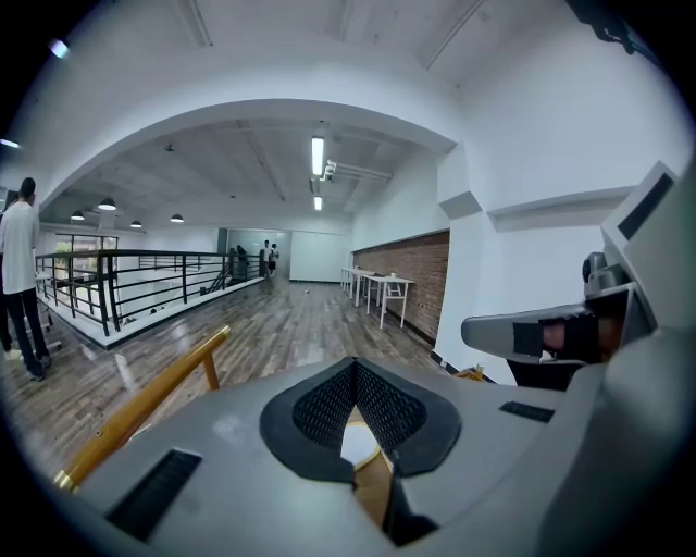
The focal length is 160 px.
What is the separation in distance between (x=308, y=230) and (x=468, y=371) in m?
5.797

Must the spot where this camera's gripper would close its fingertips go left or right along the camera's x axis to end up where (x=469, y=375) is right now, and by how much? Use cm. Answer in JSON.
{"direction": "right", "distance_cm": 33.7}

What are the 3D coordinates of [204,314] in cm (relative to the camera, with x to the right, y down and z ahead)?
(-237.8, 61.1, 214.0)

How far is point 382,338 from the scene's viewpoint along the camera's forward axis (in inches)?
81.58

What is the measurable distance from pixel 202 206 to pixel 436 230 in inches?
262.95

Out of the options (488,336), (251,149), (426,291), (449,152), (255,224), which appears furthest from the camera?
(255,224)

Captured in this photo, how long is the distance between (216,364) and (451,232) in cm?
255.0

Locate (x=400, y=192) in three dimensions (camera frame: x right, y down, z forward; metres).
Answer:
(0.876, -1.516, 2.670)

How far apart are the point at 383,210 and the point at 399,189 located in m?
0.733

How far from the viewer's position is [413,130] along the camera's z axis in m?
1.076

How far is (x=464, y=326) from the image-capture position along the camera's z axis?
0.429 feet

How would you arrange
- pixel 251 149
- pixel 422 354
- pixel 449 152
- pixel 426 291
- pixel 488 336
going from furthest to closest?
pixel 251 149 → pixel 426 291 → pixel 422 354 → pixel 449 152 → pixel 488 336

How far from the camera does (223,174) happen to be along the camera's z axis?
3.522m

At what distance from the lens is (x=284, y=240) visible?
548.7cm

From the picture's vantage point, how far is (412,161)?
2266 millimetres

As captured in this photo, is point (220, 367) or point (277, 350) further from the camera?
point (277, 350)

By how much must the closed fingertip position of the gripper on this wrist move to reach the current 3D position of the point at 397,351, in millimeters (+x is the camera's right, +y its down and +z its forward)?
(518, 793, 1638)

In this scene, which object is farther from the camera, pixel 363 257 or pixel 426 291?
pixel 363 257

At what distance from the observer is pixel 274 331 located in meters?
2.021

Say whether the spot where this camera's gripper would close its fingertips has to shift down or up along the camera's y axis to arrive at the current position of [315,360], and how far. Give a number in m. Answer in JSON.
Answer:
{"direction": "down", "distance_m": 0.761}

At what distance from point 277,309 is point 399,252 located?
8.238 ft

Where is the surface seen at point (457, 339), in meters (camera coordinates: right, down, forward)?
(0.960, 0.567, 1.295)

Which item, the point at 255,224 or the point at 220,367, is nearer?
the point at 220,367

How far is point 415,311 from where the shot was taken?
2320mm

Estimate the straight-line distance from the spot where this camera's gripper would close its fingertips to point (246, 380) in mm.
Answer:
1479

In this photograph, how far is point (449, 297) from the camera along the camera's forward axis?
4.795 feet

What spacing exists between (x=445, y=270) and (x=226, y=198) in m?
6.537
